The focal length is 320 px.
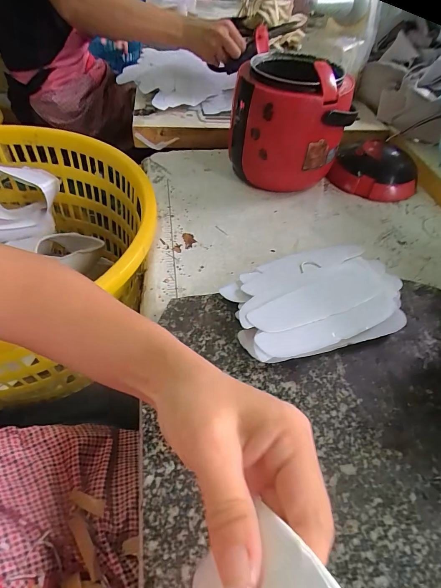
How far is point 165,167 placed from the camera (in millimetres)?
582

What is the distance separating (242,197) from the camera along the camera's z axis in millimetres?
537

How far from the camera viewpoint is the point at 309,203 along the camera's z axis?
21.21 inches

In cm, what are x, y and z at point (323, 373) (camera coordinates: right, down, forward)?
(10.5, 8.2, 32.2)

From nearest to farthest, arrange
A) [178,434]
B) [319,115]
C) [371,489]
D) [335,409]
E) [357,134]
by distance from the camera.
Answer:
[178,434] → [371,489] → [335,409] → [319,115] → [357,134]

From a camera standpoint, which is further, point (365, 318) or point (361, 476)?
point (365, 318)

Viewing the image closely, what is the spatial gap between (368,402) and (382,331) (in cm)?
7.7

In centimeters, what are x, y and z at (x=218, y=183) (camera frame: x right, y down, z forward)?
(-0.3, -19.5, 55.7)

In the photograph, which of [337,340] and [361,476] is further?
[337,340]

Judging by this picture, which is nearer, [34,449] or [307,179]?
[34,449]

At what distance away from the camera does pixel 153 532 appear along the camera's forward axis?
9.29 inches

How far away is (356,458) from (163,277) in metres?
0.290

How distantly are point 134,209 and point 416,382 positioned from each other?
0.474 m

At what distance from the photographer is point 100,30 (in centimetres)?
70.8

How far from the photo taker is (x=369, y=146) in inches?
22.27

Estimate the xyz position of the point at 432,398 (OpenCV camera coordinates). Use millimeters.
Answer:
(209, 103, 311)

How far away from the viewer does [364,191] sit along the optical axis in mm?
550

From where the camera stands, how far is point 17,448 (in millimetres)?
346

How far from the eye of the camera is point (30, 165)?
0.609 meters

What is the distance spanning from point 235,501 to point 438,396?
285 mm

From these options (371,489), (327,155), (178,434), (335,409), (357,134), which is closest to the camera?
(178,434)

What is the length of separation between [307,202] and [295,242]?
11.2 cm

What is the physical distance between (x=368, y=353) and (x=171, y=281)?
0.814 ft
